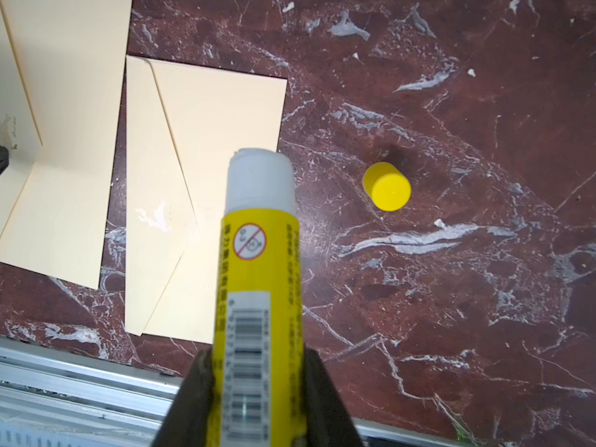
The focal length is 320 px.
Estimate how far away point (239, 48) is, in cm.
21.6
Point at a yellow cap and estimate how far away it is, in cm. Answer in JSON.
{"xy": [388, 190], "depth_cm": 21.3}
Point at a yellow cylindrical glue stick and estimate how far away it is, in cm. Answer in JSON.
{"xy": [257, 422], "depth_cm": 6.9}
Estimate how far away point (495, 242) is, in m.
0.245
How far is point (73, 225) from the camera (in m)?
0.266
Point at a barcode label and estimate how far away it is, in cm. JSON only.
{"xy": [247, 356], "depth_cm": 7.7}
